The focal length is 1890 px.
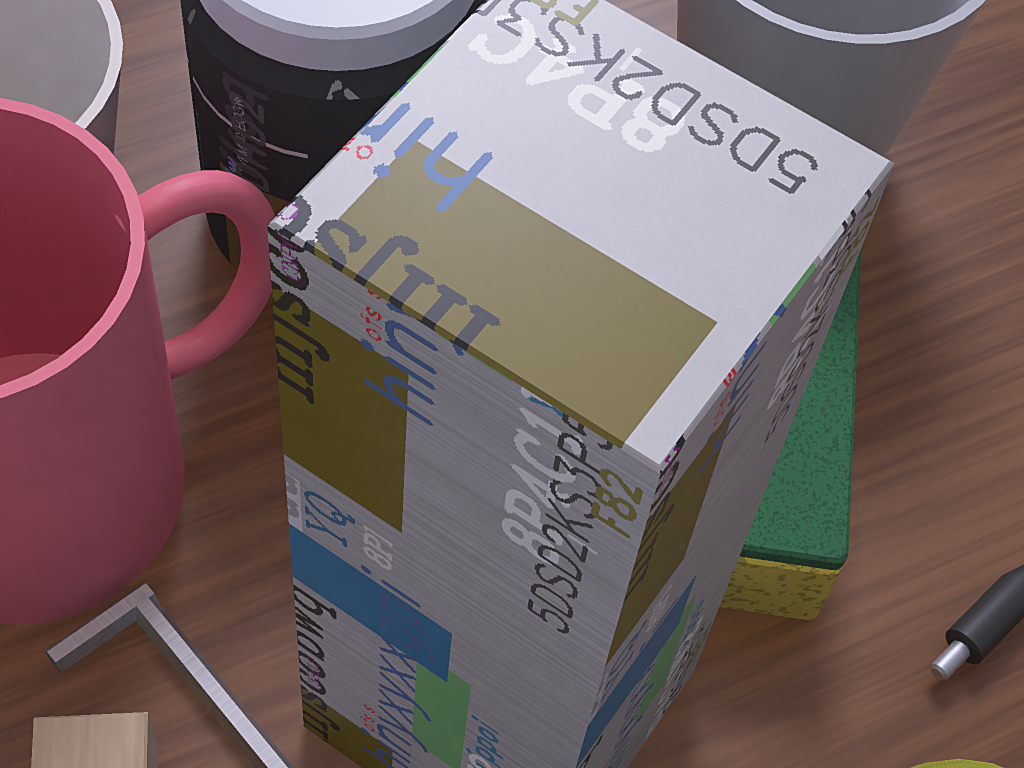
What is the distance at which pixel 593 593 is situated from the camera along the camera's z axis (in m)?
0.313

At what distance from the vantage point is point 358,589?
14.90 inches

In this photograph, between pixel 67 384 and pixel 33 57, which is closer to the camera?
pixel 67 384

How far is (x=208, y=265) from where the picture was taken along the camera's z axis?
541 millimetres

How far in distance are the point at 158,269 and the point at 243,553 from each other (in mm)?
94

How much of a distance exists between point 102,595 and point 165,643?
0.023 meters

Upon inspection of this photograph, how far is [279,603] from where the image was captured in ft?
1.605

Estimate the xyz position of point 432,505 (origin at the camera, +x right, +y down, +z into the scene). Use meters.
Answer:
(-0.014, 0.021, 0.327)

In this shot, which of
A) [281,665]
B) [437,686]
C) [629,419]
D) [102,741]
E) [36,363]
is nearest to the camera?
[629,419]

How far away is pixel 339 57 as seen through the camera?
44.3 cm

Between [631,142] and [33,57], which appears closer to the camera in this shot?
[631,142]

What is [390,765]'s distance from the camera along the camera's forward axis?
452mm

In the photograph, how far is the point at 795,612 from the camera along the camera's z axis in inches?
19.37

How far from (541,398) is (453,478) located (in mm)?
43

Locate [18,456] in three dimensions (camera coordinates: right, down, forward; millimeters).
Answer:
(-107, 16, 411)

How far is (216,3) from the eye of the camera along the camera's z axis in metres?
0.445

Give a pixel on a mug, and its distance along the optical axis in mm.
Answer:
(114, 384), 416 mm

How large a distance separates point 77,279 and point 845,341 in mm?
200
